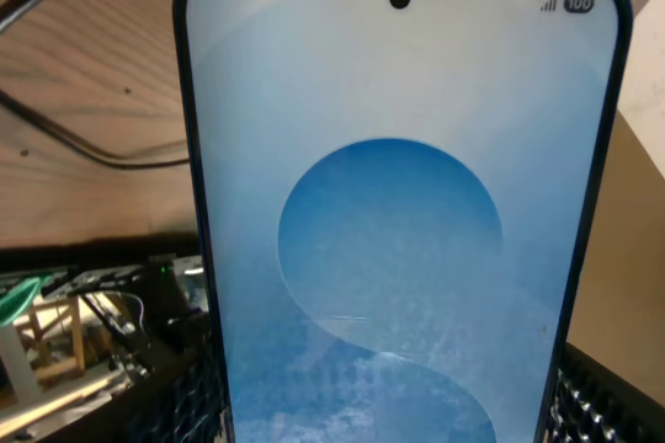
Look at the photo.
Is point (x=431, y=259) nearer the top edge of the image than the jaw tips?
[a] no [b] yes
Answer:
[b]
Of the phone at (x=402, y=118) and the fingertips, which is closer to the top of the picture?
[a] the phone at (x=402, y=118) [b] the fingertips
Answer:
[a]
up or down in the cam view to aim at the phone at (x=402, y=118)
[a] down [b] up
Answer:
[b]
